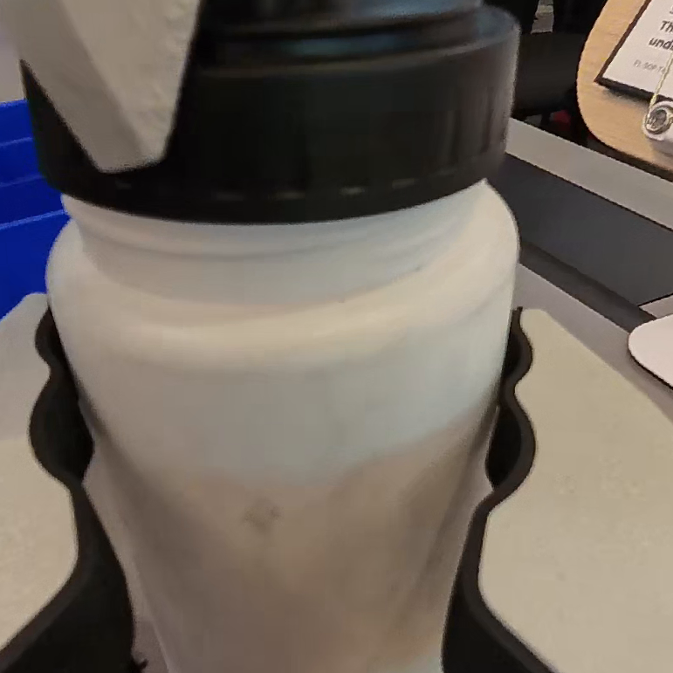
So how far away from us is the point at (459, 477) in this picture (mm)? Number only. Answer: 111
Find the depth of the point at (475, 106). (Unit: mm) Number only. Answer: 82
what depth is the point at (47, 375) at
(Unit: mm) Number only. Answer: 98
